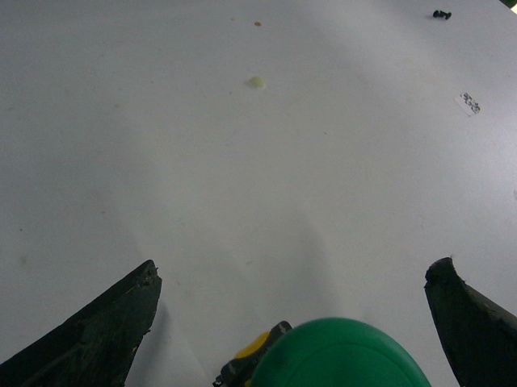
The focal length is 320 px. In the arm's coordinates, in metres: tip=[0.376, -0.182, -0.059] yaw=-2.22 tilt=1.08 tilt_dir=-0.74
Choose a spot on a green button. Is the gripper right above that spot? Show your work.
Green button: pixel (339, 355)
Spot straight below the gripper: (269, 304)
Gap right in the picture ~ 0.003 m
Gap up in the picture ~ -0.025 m
Picture right, in the arm's axes = (cos(yaw), sin(yaw)) = (cos(-2.22), sin(-2.22)) = (-0.605, -0.797)
Picture up, in the arm's axes = (-sin(yaw), cos(yaw)) = (0.797, -0.605)
Move = gap right * picture right + gap up * picture up = 0.003 * (-0.605, -0.797) + (-0.025) * (0.797, -0.605) = (-0.022, 0.013) m
Goal = tip + move = (0.376, -0.182) + (-0.022, 0.013) = (0.354, -0.169) m
Distance to move = sqrt((-0.022)**2 + 0.013**2) = 0.026 m
Lined up (within 0.02 m)? 0.026 >= 0.02, so no
